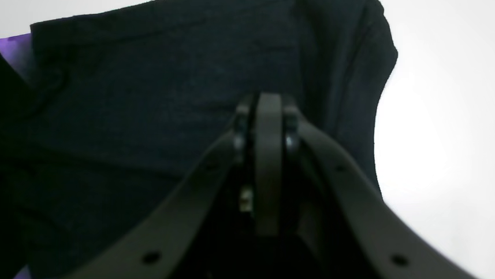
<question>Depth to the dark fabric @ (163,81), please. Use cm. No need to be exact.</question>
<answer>Roughly 21 centimeters from the viewpoint.</answer>
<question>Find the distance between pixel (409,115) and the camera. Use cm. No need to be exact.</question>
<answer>The camera is 18 centimeters from pixel (409,115).</answer>
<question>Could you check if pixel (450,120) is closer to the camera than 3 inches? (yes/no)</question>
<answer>no</answer>
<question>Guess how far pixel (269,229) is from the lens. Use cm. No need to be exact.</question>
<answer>Approximately 10 centimeters.</answer>
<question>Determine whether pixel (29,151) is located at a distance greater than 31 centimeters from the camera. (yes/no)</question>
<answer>no</answer>
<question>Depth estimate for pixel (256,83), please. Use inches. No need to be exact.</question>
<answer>8 inches, roughly.</answer>
